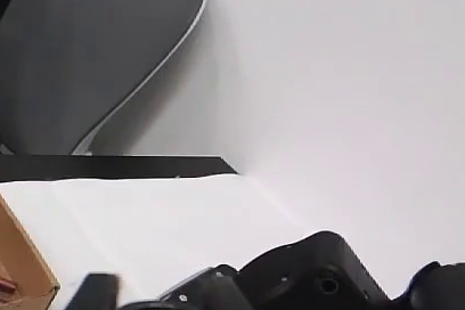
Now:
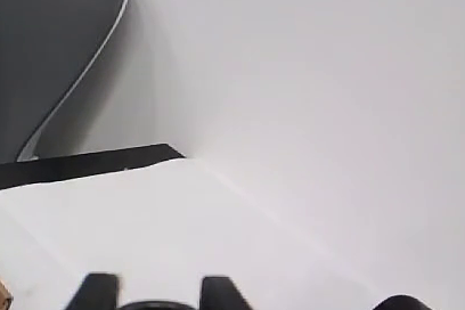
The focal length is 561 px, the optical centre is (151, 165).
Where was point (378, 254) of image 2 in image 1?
hidden
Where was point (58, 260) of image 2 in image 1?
[105, 257]
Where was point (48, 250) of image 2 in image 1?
[96, 245]
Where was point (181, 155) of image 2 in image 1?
[234, 170]
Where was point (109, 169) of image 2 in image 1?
[162, 174]
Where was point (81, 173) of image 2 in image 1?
[134, 175]
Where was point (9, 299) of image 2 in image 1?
[56, 287]
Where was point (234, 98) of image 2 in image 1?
[297, 121]
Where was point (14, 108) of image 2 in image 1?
[76, 103]
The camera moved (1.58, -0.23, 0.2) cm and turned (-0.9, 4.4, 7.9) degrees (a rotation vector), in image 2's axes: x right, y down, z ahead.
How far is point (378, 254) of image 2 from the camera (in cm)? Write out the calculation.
Same point in image 1: hidden, so can't triangulate
Depth by eye ≈ 75.3 cm
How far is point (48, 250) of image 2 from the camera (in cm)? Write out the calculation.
Same point in image 1: (96, 245)
Lens distortion: small
Corrected for the turn = (96, 245) rotated by (0.9, -4.4, -7.9) degrees = (63, 247)
Parallax in x = 63 - 48 = 15 px
Pixels from centre = 63 - 151 = -88 px
Depth = (focal length * move right - pixels from centre * move ahead) / parallax = (561 * 1.58 - (-88) * 0.2) / 15 = (886.38 - (-17.6)) / 15 = 903.98 / 15 = 60.3 cm
